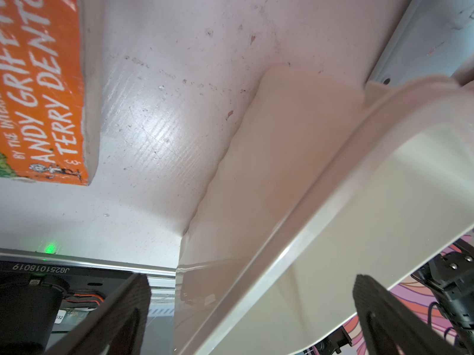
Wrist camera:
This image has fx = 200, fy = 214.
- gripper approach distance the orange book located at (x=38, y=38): 36 mm.
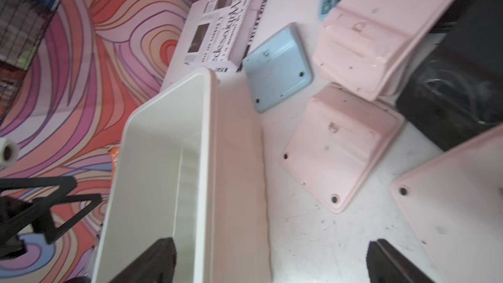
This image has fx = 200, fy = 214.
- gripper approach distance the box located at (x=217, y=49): 424 mm.
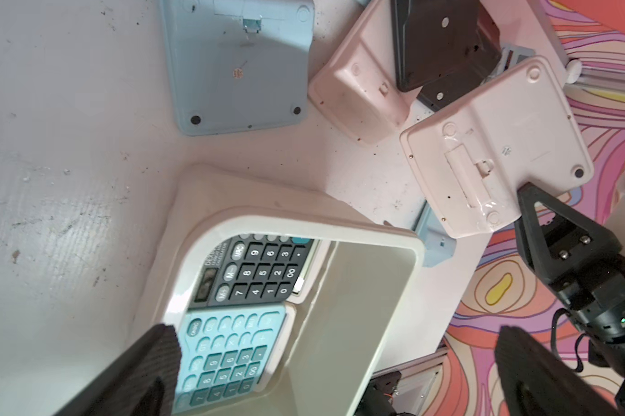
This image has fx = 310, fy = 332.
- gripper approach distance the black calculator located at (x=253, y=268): 163 mm.
